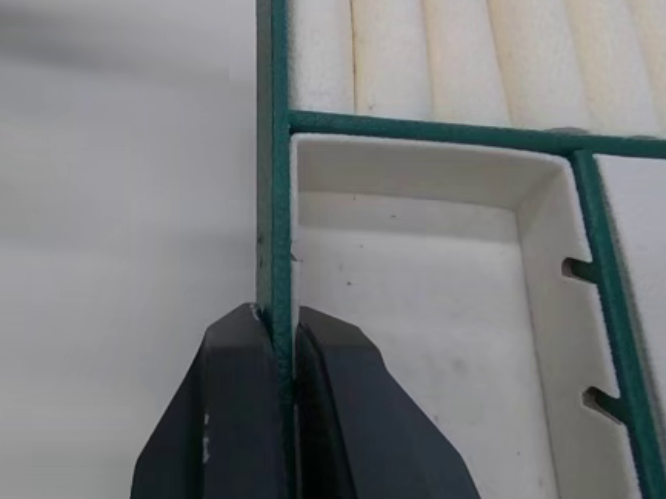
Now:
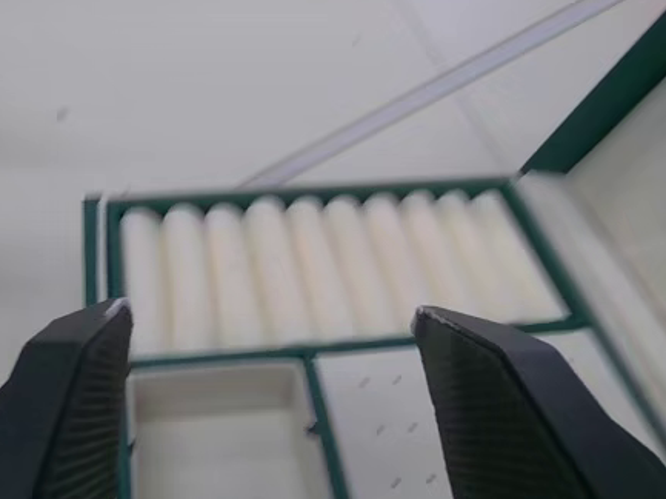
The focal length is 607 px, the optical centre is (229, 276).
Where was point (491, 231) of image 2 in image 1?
out of view
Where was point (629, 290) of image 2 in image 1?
out of view
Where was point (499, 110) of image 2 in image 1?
out of view
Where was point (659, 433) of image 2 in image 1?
out of view
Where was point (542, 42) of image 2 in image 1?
out of view
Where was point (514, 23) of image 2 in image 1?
out of view
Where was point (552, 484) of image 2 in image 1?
on the gripper
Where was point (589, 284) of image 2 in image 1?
out of view
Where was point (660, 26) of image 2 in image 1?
out of view
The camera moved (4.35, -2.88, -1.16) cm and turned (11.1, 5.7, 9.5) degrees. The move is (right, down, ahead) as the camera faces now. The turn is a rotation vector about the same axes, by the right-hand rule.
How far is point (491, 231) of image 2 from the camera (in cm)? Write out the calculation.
In image 1: out of view, so can't triangulate
Depth ≈ 22.4 cm
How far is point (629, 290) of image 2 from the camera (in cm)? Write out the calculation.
In image 1: out of view, so can't triangulate
Depth ≈ 20.9 cm
